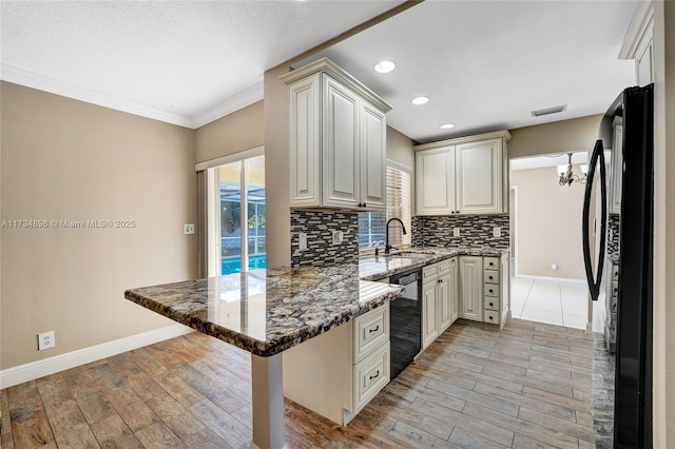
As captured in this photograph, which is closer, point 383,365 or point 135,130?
point 383,365

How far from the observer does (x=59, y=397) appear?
7.11 feet

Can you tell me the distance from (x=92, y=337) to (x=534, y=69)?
4.46 meters

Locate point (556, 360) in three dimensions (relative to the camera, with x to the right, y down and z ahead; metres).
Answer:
(1.93, 1.21, 2.59)

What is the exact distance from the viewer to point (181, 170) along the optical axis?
11.4 feet

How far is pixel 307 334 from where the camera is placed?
35.1 inches

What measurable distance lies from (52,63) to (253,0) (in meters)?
1.82

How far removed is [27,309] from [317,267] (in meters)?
2.45

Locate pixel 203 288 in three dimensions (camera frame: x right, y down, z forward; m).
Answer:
(-0.67, 0.32, 1.45)

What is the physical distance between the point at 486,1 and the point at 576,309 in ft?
14.0

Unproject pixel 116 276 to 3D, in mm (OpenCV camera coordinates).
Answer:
(-2198, 519, 2918)

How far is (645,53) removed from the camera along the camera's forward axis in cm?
153

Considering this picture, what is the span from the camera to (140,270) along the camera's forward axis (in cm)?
310

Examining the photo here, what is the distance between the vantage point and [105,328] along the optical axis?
2.85 m

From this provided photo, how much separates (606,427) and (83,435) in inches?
107

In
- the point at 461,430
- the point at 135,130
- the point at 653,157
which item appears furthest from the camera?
the point at 135,130

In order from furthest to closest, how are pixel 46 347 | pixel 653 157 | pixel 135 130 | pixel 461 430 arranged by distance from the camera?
pixel 135 130 → pixel 46 347 → pixel 461 430 → pixel 653 157

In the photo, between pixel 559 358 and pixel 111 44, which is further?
pixel 559 358

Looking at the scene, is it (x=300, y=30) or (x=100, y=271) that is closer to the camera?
(x=300, y=30)

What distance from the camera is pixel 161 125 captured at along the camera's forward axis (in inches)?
130

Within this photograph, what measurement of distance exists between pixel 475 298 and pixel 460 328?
1.26ft

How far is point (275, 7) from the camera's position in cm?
165

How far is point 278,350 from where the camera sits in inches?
31.5
